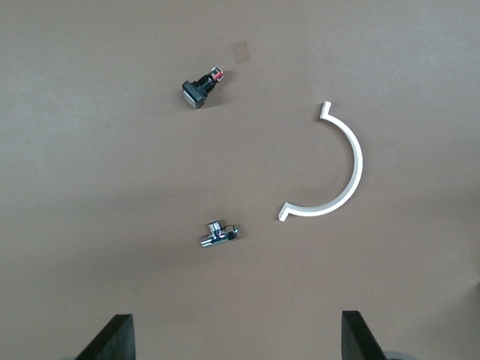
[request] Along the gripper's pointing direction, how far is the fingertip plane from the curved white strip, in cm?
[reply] 39.0 centimetres
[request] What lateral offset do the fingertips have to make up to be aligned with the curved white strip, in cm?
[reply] right by 5.1 centimetres
